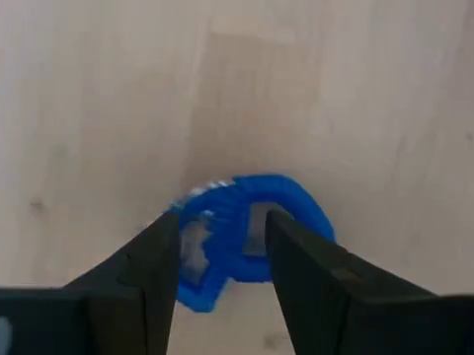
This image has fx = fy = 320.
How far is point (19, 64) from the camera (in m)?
0.143
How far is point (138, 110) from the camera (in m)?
0.139
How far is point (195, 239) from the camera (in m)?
0.138
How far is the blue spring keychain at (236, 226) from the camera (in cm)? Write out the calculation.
Physical size ≈ 4.6 cm
Endpoints: (214, 182), (264, 281)
Size in pixels = √((264 − 214)² + (281 − 182)²) = 111 px
Distance = focal length × physical size ÷ size in pixels = 320 × 4.6 ÷ 111 = 13.3 cm
